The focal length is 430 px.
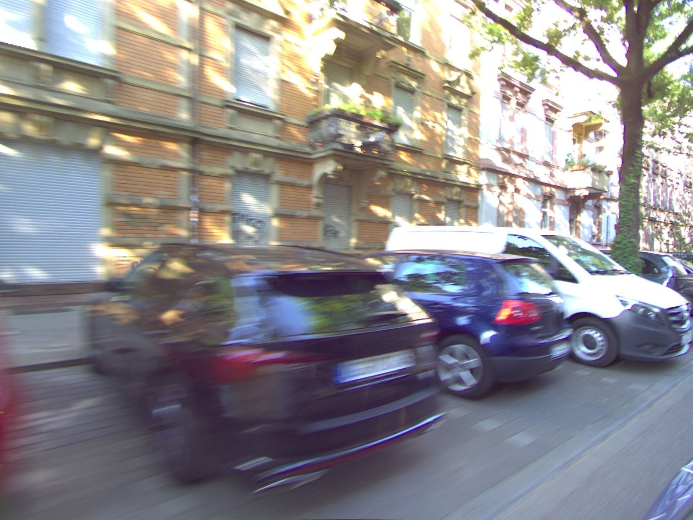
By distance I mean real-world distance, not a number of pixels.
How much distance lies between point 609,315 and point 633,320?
0.85 metres

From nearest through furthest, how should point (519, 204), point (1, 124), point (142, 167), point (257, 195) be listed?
1. point (1, 124)
2. point (142, 167)
3. point (257, 195)
4. point (519, 204)

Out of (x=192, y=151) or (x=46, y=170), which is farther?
(x=192, y=151)

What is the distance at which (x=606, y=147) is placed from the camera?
85.1ft

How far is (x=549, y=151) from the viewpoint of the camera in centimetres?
2158

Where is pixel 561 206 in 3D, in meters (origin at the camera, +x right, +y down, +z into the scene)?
(11.19, -2.70, 22.23)

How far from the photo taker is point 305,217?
11892mm

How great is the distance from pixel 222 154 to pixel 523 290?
8.11m

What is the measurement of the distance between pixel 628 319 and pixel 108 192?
918 cm

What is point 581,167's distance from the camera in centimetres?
2189

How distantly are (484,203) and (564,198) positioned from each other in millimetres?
7615

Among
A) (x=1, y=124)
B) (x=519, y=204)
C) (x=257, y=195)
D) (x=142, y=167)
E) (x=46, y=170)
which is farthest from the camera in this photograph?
(x=519, y=204)

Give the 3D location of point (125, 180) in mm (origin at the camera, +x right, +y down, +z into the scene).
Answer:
(-4519, -1554, 8823)

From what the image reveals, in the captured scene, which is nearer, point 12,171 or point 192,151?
point 12,171

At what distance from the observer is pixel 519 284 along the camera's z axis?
4.24 metres

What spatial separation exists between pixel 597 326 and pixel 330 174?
295 inches

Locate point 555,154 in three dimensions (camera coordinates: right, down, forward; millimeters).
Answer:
(10674, -5187, 21792)

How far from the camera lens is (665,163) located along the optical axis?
34.0 meters

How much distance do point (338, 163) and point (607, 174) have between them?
60.2 ft

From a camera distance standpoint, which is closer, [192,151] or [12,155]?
[12,155]

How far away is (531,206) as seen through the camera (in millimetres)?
19831

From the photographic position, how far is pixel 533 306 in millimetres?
4259

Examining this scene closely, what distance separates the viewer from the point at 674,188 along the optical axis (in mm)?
36281
